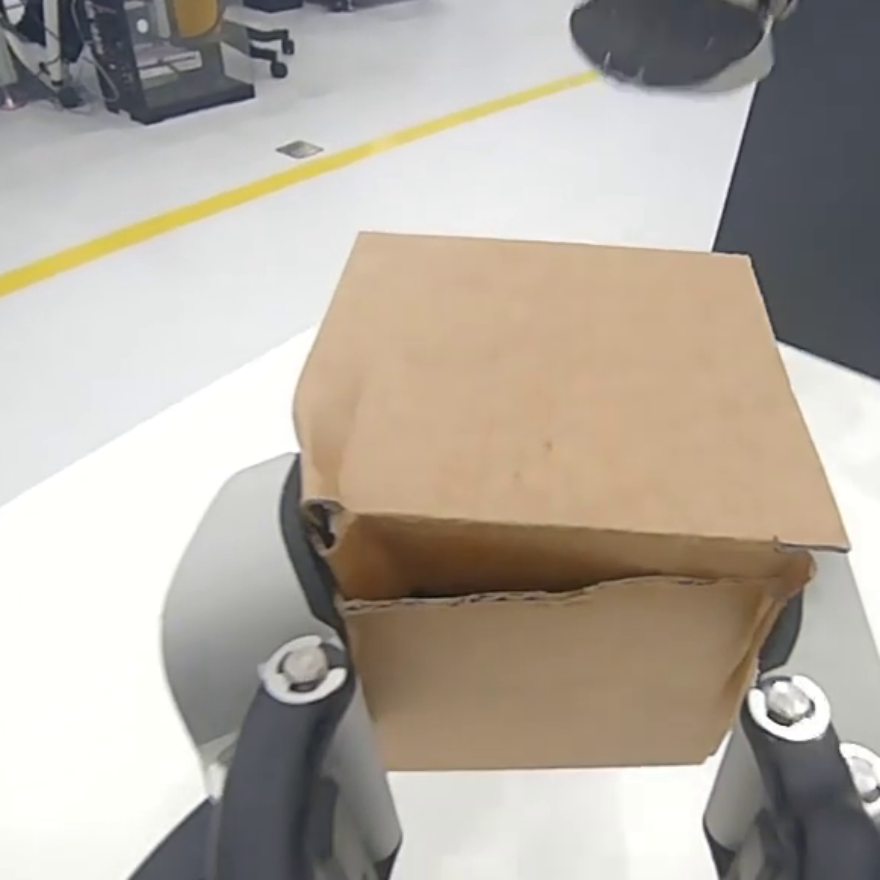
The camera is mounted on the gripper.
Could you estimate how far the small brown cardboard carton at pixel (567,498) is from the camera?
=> 10.1 centimeters
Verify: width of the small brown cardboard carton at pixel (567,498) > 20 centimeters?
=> No
